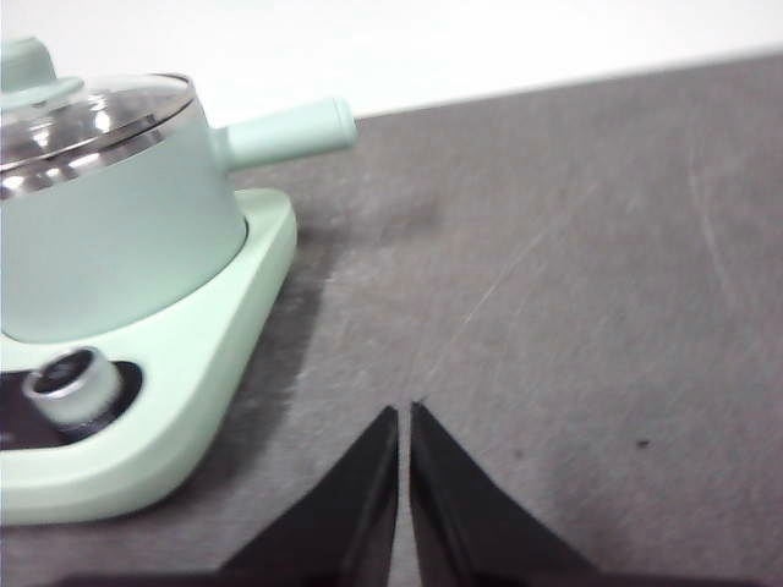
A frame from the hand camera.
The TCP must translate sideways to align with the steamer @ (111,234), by 14 cm left.
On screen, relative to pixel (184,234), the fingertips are lower.
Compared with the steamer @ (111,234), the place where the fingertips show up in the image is lower.
